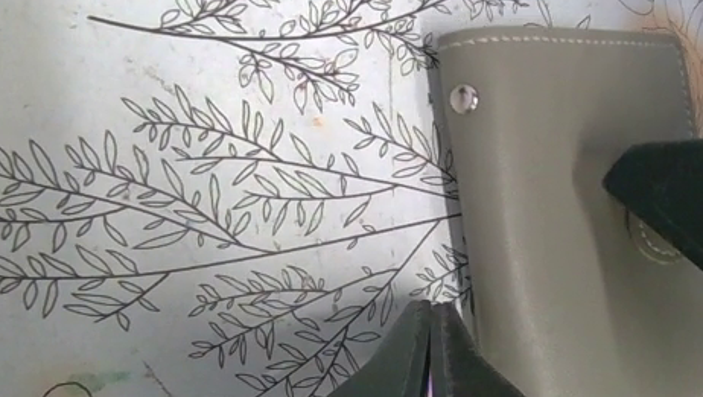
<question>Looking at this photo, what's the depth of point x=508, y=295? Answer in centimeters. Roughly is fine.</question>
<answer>Around 15cm.</answer>
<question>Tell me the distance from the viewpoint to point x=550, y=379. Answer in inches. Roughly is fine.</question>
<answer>Looks like 6in.</answer>
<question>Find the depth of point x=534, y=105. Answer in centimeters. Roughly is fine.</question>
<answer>Point x=534, y=105 sits about 15cm away.</answer>
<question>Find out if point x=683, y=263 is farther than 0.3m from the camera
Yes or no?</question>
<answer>No</answer>
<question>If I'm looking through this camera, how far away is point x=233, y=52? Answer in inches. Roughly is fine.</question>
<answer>I'd estimate 5in.</answer>
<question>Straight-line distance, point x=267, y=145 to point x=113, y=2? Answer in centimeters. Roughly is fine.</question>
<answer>~4cm</answer>
